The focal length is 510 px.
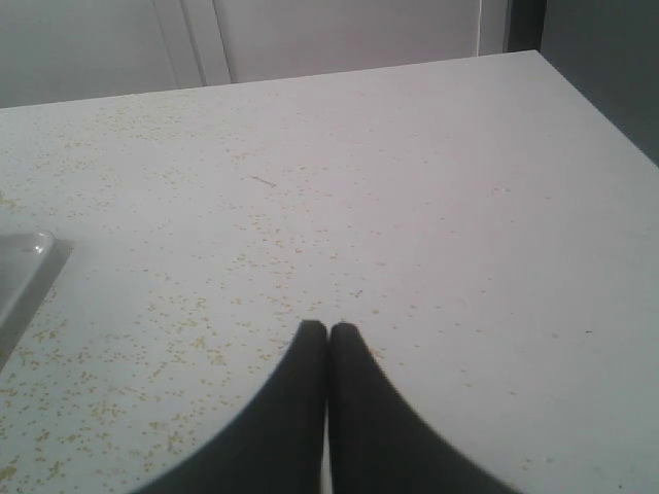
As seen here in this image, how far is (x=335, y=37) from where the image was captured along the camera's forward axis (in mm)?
890

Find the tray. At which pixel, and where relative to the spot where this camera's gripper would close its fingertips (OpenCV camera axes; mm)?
(26,251), offset (-246, -11, 298)

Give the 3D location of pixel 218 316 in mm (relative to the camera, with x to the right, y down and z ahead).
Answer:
(-75, 62, 349)

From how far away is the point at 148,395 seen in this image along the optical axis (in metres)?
0.302

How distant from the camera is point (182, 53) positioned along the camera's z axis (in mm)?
894

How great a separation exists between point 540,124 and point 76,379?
0.474 meters

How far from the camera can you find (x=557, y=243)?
0.376 meters

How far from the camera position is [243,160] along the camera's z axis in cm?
53.1

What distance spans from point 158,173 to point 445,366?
0.360 meters

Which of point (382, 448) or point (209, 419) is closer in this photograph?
point (382, 448)

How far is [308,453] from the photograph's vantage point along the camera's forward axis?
0.069 m

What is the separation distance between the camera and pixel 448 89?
0.624 meters

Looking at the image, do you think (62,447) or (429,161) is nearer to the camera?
(62,447)

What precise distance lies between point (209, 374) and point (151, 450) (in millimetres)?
52

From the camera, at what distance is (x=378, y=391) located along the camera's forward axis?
0.281 feet

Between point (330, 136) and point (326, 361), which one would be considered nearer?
point (326, 361)

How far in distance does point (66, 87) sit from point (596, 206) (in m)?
0.888

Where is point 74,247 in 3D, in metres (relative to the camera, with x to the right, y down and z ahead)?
(-0.214, 0.018, 0.432)
